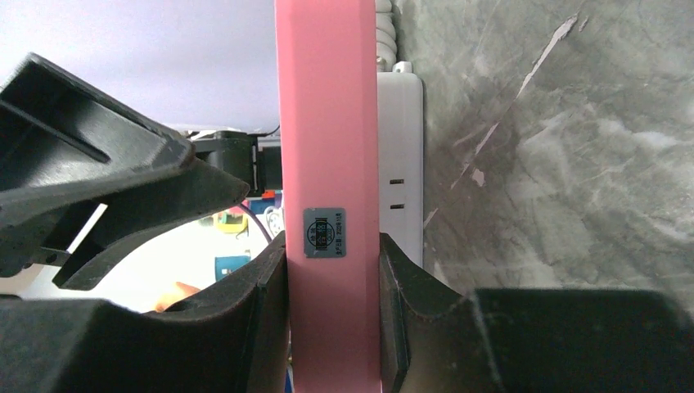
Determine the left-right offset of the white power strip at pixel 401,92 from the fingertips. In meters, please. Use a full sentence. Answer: The arm's lateral step to align the jaws with the white power strip at pixel 401,92 is 0.029 m to the right.
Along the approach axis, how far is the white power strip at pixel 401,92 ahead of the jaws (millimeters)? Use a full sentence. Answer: The white power strip at pixel 401,92 lies ahead of the gripper tips, along the gripper axis, by 72 mm.
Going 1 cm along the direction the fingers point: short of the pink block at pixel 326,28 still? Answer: Yes
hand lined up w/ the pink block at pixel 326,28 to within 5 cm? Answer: No
